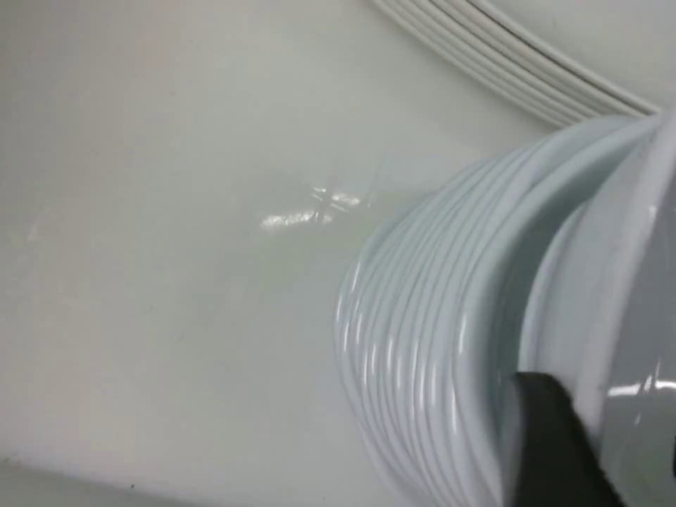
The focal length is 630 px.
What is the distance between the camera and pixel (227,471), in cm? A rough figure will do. 24 centimetres
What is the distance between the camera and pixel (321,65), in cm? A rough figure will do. 27 centimetres
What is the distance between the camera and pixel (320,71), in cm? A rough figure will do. 27 centimetres
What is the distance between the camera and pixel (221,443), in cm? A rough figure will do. 24 centimetres
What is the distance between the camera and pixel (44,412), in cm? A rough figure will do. 23 centimetres
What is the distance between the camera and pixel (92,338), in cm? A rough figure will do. 23 centimetres
